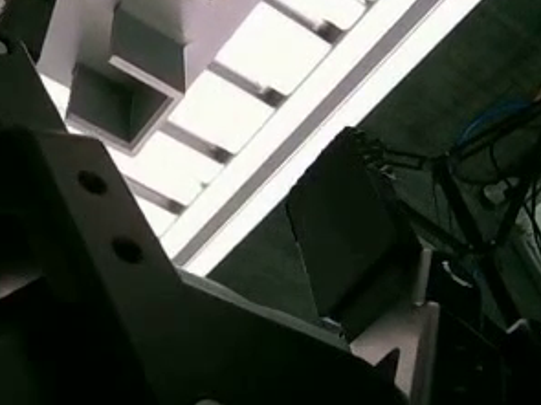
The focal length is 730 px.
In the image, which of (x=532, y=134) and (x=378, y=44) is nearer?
(x=378, y=44)

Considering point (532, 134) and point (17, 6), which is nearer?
point (17, 6)

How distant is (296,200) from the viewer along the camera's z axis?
155 mm

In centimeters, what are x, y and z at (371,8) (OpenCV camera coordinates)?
(4.3, -8.3, 31.4)

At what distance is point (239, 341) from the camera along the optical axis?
0.084m

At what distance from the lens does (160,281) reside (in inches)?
3.03

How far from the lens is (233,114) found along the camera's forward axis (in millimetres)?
341

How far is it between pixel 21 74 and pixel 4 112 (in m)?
0.012

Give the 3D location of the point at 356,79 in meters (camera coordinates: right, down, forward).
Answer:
(0.038, -0.056, 0.335)

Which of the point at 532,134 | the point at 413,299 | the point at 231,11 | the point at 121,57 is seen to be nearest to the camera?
the point at 413,299

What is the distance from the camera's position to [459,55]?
133.1 centimetres

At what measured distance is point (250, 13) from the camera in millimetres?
298

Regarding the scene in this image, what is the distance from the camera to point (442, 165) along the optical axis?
131.2cm

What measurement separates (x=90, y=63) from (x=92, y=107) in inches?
1.07

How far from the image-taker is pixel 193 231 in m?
0.385

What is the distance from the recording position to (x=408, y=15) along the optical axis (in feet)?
1.038

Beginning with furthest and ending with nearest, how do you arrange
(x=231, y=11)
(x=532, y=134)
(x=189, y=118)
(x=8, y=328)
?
(x=532, y=134) → (x=189, y=118) → (x=231, y=11) → (x=8, y=328)

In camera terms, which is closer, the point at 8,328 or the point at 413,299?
the point at 8,328

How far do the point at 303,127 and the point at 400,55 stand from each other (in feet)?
0.180

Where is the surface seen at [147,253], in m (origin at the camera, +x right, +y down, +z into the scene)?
(-0.013, 0.006, 0.079)

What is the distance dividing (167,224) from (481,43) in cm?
106.6

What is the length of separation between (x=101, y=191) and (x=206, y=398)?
0.094 feet
